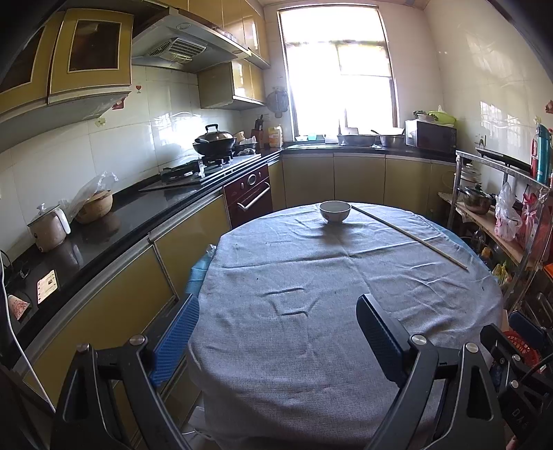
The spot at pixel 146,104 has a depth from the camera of 903mm.
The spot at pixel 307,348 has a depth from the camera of 326mm.
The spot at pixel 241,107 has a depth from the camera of 1780mm.
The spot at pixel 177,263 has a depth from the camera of 620mm.
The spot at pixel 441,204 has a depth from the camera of 1362mm.
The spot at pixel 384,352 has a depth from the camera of 74mm.
